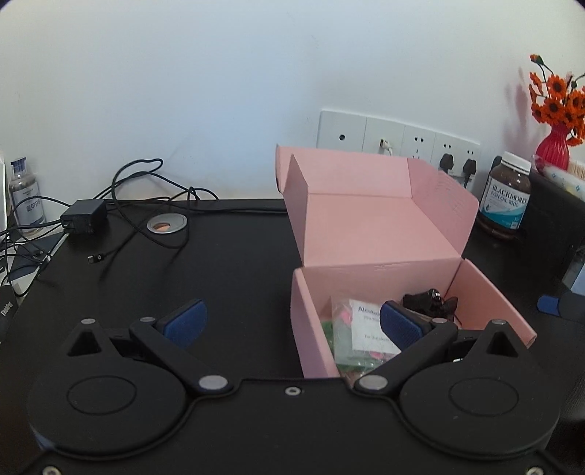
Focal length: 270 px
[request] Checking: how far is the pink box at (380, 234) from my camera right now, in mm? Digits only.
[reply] 247
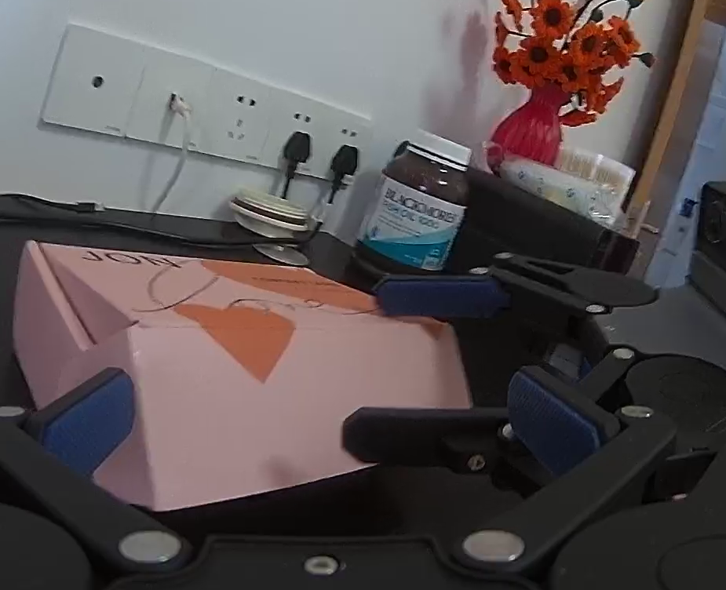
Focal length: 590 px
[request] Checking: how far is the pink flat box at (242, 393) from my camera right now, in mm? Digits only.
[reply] 177
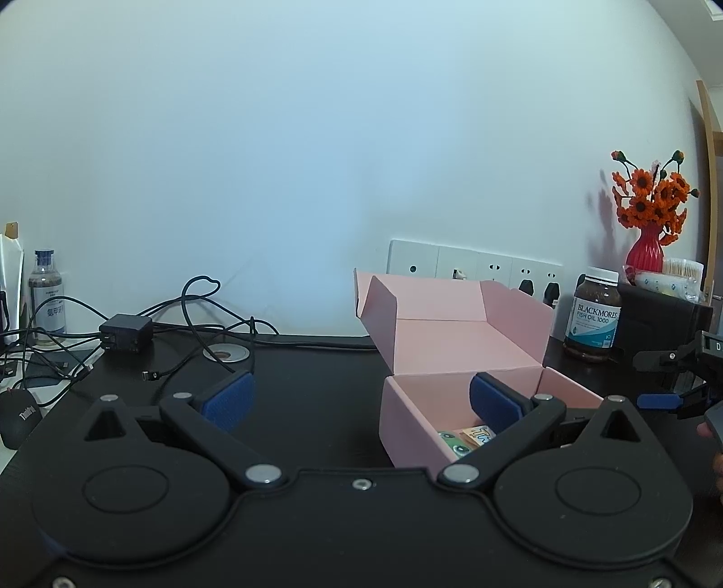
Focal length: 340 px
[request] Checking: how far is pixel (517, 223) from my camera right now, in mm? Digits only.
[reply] 602
